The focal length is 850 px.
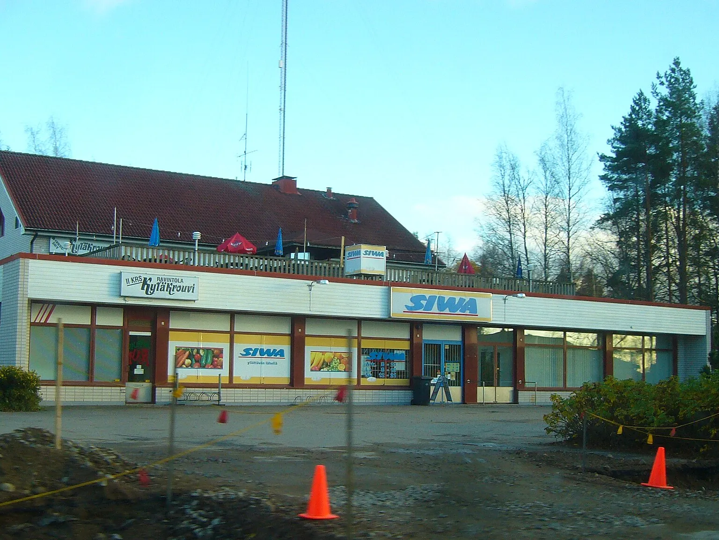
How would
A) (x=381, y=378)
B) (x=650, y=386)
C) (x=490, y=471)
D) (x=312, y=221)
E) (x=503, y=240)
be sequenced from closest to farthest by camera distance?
1. (x=490, y=471)
2. (x=650, y=386)
3. (x=381, y=378)
4. (x=312, y=221)
5. (x=503, y=240)

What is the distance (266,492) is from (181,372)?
18643mm

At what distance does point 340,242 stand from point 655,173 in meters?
20.3

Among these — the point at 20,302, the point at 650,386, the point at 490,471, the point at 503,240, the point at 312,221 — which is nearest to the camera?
the point at 490,471

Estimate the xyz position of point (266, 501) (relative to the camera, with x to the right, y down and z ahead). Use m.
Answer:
(-1.00, 2.48, 9.13)

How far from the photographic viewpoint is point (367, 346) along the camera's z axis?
31738mm

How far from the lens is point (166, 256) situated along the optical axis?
1076 inches

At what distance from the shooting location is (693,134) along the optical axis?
4597 centimetres

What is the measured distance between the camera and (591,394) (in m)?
17.2

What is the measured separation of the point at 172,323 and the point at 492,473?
1740cm

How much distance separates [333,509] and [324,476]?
73cm

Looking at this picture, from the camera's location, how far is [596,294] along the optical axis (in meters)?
64.5

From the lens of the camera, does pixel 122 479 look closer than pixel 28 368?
Yes

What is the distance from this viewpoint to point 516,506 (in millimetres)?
9985

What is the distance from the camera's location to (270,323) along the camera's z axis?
29692mm

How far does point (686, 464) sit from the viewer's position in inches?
574

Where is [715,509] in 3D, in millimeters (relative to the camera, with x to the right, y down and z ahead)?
(4396, 2958, 10539)

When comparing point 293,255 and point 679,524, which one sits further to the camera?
point 293,255

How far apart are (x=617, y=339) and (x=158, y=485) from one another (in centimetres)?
3149

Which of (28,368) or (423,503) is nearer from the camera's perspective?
(423,503)

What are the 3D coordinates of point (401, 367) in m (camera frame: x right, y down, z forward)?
(1.60, 3.71, 32.48)

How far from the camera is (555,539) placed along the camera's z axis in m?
8.29

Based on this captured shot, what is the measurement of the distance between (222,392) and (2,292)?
762cm
